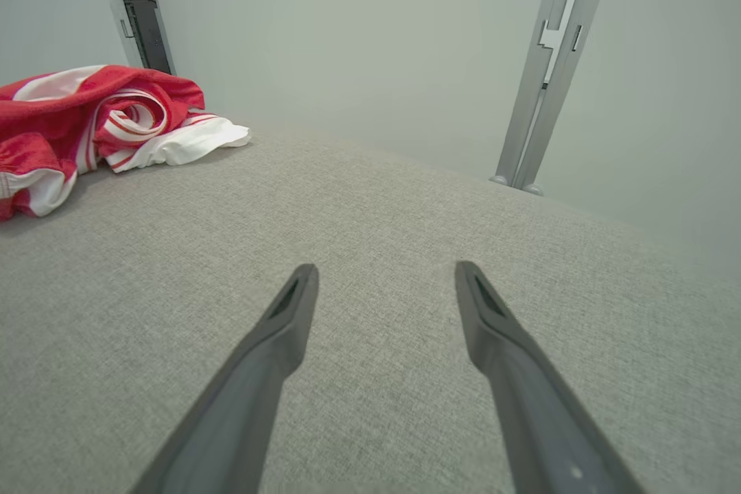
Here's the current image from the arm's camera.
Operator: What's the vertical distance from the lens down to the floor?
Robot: 15.5 centimeters
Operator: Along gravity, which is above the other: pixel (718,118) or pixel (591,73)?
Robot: pixel (591,73)
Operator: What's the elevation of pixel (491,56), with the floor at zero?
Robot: 5.8 centimeters
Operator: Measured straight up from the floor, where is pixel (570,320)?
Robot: 0.0 centimeters
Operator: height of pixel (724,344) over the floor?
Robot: 0.0 centimeters
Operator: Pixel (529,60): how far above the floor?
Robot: 6.1 centimeters
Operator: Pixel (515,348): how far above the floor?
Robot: 9.2 centimeters
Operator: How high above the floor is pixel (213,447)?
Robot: 9.4 centimeters
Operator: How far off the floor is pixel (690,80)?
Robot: 6.7 centimeters
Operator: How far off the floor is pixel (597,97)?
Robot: 2.2 centimeters
